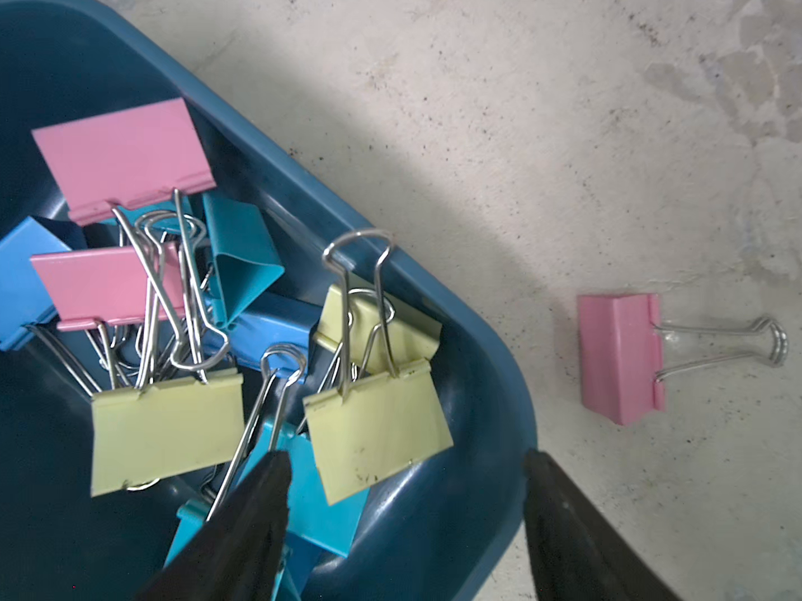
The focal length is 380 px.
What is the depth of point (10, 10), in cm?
12.7
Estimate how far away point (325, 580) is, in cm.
17.5
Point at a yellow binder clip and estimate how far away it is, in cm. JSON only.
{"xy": [376, 422], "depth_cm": 14.7}
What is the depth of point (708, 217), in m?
0.186
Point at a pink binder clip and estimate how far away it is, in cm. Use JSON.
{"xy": [622, 373], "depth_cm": 16.2}
